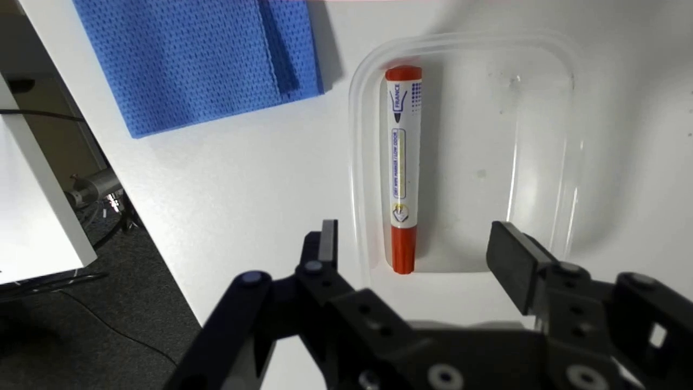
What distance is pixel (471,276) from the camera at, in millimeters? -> The depth is 287 millimeters.
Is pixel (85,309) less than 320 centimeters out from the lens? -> Yes.
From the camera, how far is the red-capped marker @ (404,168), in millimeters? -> It's 240 millimeters away.
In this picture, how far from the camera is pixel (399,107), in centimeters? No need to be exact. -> Around 22 centimeters.
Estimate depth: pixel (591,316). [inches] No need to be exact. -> Roughly 4 inches from the viewpoint.
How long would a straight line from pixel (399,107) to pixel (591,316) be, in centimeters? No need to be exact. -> I get 15 centimeters.
